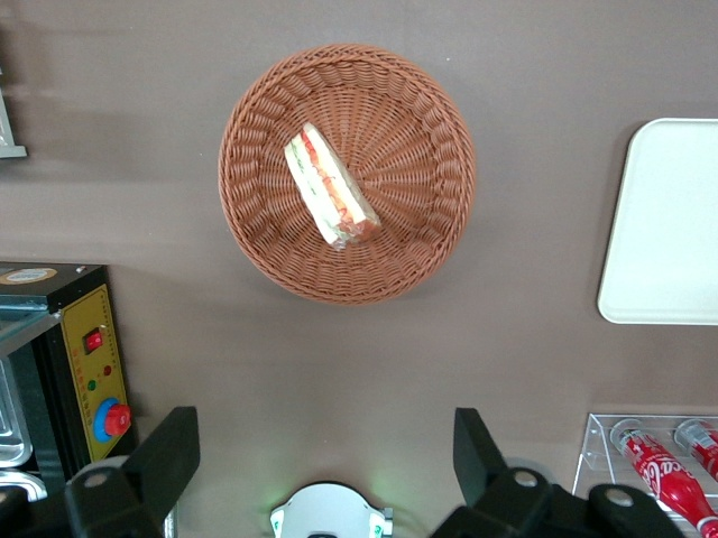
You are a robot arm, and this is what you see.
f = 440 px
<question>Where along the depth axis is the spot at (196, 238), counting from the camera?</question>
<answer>57.6 centimeters</answer>
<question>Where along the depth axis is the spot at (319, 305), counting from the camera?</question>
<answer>60.3 centimeters</answer>
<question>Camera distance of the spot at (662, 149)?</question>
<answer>52.6 centimeters</answer>
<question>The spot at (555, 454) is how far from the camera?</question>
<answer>67.6 centimeters</answer>
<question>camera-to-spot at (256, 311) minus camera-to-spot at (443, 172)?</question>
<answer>9.0 centimeters</answer>
